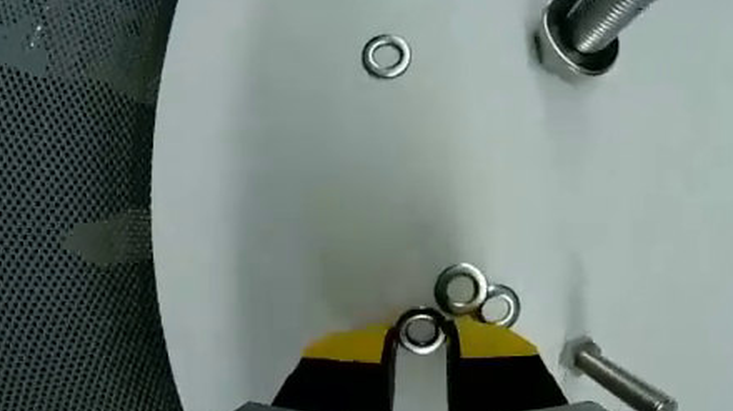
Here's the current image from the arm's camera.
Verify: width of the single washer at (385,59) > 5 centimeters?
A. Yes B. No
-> B
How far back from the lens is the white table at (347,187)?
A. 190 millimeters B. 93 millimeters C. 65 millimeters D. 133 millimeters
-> D
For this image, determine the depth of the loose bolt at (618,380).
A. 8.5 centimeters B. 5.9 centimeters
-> A
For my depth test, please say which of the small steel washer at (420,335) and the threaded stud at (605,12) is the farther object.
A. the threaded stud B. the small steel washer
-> B
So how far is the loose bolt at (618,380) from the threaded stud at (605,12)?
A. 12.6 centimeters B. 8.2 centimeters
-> A
